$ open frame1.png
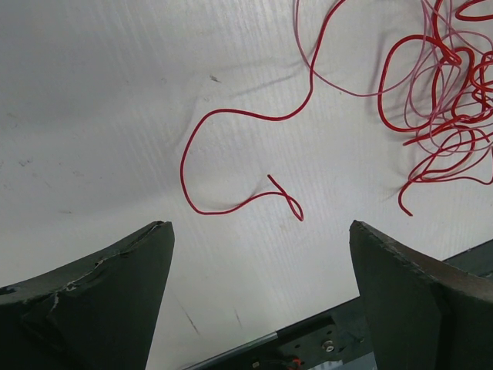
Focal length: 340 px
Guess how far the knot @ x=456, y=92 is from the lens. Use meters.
0.253m
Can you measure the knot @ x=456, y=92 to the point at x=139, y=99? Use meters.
0.236m
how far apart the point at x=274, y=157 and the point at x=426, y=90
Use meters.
0.127m
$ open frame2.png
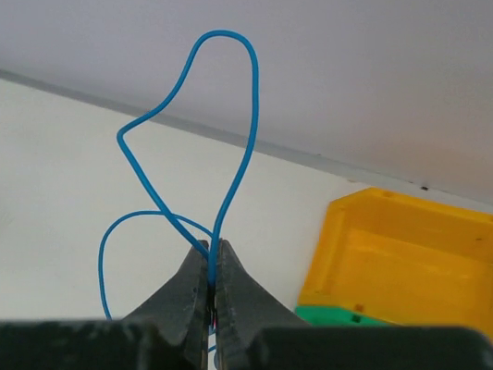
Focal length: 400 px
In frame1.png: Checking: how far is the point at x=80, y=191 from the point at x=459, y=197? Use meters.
0.335m
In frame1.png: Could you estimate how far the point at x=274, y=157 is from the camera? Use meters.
0.244m
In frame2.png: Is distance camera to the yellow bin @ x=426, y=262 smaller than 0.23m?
no
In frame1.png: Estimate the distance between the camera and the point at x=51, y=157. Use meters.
0.206m
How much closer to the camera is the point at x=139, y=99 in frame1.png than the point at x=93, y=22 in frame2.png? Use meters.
0.292m
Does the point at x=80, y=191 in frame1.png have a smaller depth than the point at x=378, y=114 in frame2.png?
yes
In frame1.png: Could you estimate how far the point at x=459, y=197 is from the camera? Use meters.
0.321m
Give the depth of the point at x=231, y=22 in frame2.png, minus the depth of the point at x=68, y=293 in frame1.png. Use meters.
0.321m
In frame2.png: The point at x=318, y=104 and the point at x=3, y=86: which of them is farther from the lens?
the point at x=3, y=86
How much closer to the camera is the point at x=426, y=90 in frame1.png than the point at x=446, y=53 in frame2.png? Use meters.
0.080m
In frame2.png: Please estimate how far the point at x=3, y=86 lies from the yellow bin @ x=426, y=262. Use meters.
0.747m
